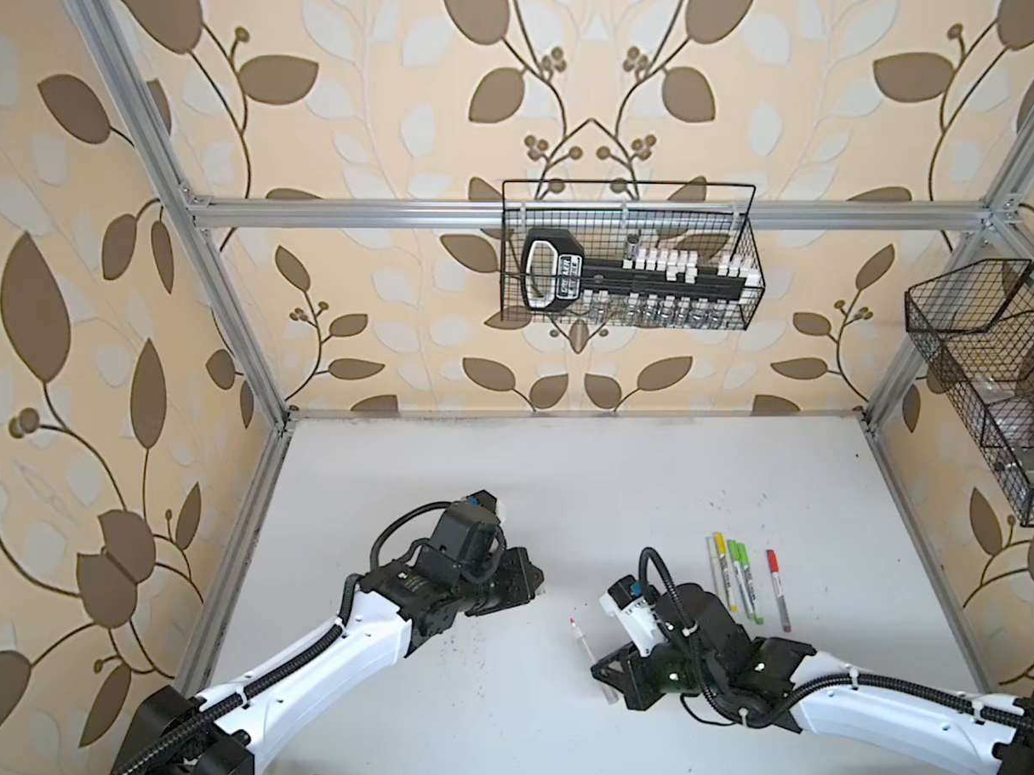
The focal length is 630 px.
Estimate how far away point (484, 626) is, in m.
0.955
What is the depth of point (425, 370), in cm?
120.7
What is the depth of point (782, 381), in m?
1.215
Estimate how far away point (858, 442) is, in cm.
120.3
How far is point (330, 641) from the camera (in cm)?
52.1
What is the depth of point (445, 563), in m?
0.643
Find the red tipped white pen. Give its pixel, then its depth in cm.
(778, 584), 98.3 cm
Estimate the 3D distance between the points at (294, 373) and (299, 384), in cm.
3.1
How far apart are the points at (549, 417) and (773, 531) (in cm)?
48.4
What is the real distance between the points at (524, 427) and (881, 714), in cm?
83.1
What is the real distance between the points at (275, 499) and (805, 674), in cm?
91.7
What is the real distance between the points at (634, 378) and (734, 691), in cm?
71.8
